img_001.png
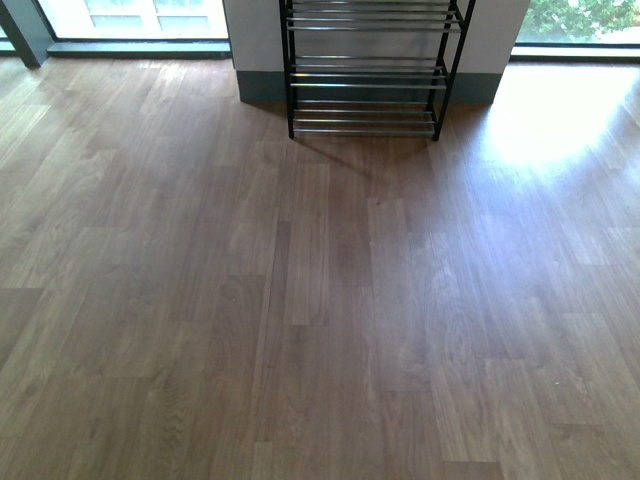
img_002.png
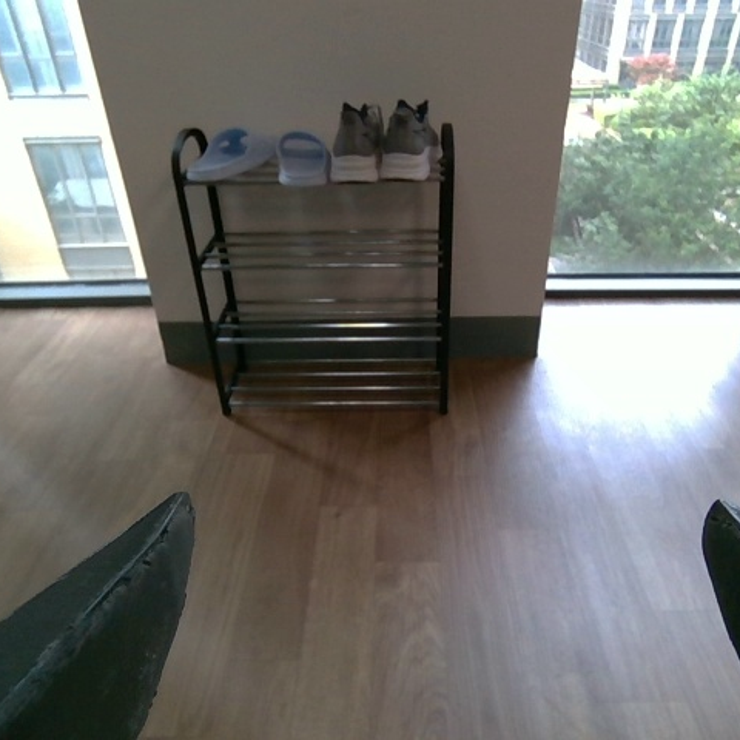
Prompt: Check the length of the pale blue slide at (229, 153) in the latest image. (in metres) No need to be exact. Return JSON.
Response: {"value_m": 0.18}

